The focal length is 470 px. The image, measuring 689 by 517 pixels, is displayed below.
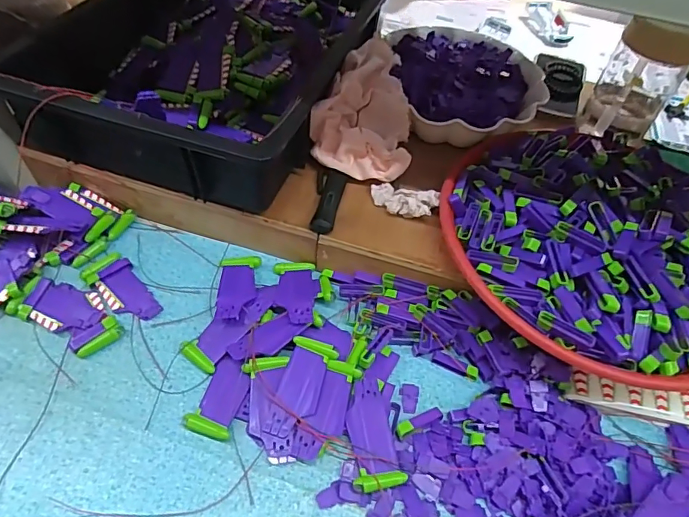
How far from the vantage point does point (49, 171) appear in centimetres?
52.5

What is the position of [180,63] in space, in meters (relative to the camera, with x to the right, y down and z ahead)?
(-0.191, -0.227, 0.545)

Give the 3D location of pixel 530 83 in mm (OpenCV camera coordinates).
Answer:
(237, -222, 594)

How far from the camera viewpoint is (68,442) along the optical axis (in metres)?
0.388

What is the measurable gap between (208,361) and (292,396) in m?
0.088

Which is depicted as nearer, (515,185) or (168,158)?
(168,158)

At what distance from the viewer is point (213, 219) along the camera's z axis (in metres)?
0.500

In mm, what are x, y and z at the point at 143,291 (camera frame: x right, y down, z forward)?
(-204, 33, 476)

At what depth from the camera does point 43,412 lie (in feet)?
1.316

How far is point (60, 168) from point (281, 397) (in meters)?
0.356

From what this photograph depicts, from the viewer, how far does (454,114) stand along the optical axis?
52.1 cm

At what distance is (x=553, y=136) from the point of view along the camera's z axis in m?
0.547

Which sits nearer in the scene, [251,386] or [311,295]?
[251,386]

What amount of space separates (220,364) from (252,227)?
0.143 m

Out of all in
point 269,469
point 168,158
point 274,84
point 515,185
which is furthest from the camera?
point 274,84

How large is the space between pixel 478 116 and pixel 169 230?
0.373 metres

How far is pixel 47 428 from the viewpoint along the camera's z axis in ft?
1.291

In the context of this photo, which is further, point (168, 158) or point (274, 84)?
point (274, 84)

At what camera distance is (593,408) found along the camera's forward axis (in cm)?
43.4

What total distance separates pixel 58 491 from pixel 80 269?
21.4 cm

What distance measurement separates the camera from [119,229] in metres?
0.520

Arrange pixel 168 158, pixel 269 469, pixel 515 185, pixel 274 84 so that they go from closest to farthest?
1. pixel 269 469
2. pixel 168 158
3. pixel 515 185
4. pixel 274 84

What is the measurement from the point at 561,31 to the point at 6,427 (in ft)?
3.466
